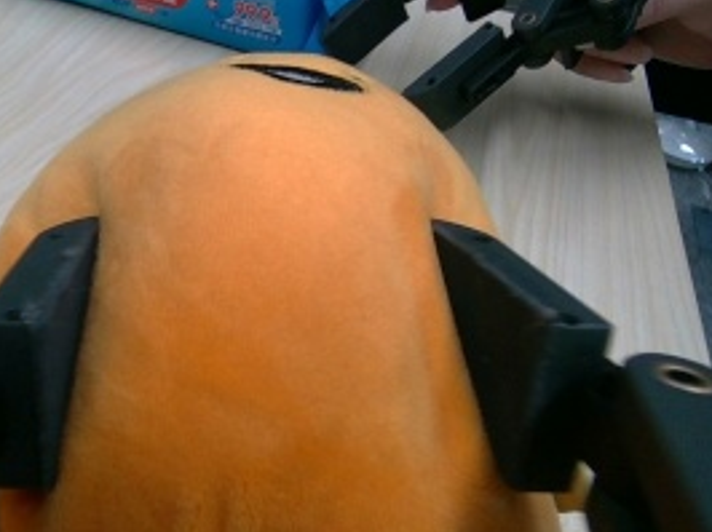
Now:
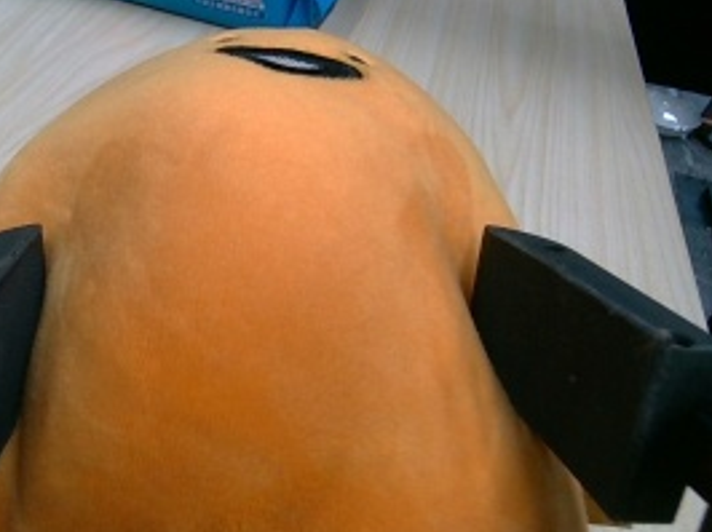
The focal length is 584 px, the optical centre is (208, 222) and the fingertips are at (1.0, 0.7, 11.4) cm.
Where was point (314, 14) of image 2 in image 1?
[328, 41]
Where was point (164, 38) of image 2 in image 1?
[183, 61]
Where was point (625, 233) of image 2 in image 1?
[630, 267]
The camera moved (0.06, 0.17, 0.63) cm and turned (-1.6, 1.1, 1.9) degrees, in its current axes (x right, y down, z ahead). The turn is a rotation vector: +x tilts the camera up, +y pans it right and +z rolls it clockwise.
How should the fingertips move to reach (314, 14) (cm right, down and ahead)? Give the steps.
Same point in image 1: (328, 41)
Lens distortion: small
With the camera's turn undone = (328, 41) rotated by (1.6, -1.1, -1.9) degrees = (311, 20)
Shift in y = 20 - 14 = 6 px, too small to triangulate
Estimated depth: about 30.3 cm
Right of the camera = (x - centre x) * depth / focal length = (314 - 208) * 30.3 / 584 = 5.5 cm
Down from the camera = (y - centre y) * depth / focal length = (14 - 222) * 30.3 / 584 = -10.8 cm
From the fingertips = (right, down, depth) - fingertips = (5.5, -10.8, 30.3) - (1.0, 0.7, 11.4) = (4.5, -11.5, 18.9) cm
Would the fingertips close on that exact spot? no
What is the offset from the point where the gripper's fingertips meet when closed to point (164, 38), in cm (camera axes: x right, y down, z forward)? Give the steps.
Same point in image 1: (183, 61)
Lens distortion: small
With the camera's turn undone = (183, 61) rotated by (1.6, -1.1, -1.9) degrees = (166, 44)
Shift in y = 44 - 38 = 6 px, too small to triangulate
Estimated depth: about 30.2 cm
Right of the camera = (x - centre x) * depth / focal length = (164 - 208) * 30.2 / 584 = -2.3 cm
Down from the camera = (y - centre y) * depth / focal length = (38 - 222) * 30.2 / 584 = -9.5 cm
From the fingertips = (right, down, depth) - fingertips = (-2.3, -9.5, 30.2) - (1.0, 0.7, 11.4) = (-3.3, -10.2, 18.8) cm
Would the fingertips close on that exact spot? no
